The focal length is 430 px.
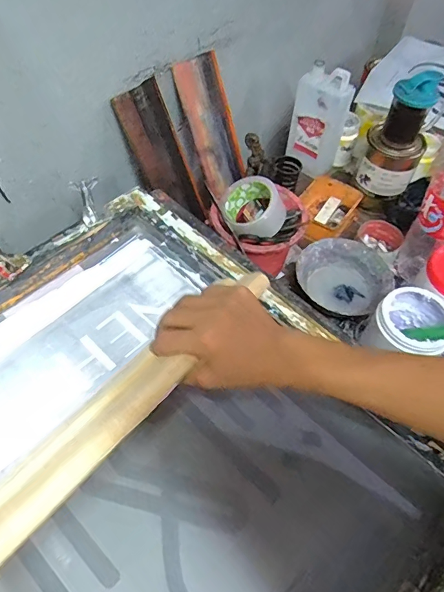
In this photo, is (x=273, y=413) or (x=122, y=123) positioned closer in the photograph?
(x=273, y=413)

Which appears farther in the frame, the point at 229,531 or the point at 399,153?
the point at 399,153

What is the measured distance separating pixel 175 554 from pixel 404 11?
4.013ft

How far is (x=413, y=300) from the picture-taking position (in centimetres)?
61.3

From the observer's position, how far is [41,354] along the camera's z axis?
0.502 meters

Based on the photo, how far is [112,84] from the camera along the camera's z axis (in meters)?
0.637

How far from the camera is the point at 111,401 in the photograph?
378mm

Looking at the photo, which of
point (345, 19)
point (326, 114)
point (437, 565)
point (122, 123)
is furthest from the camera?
point (345, 19)

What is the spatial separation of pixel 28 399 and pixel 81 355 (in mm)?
72

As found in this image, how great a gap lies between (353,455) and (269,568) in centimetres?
13.8

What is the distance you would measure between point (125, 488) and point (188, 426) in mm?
85

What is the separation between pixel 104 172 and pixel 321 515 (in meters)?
0.592

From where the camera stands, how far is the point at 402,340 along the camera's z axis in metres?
0.553

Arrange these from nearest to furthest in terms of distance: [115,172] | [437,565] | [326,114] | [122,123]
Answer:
[437,565], [122,123], [115,172], [326,114]

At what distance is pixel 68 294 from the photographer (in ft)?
1.781

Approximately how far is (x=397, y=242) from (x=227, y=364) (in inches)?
22.02

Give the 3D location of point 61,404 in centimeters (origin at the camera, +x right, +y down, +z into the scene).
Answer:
(-17.5, 11.9, 47.3)

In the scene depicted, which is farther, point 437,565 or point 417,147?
point 417,147

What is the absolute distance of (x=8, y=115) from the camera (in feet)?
1.780

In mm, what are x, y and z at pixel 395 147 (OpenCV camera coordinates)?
(312, -268, 778)

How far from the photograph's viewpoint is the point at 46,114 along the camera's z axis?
0.585m

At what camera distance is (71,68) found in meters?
0.578

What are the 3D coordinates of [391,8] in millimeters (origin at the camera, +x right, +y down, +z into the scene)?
(405, -688, 1035)
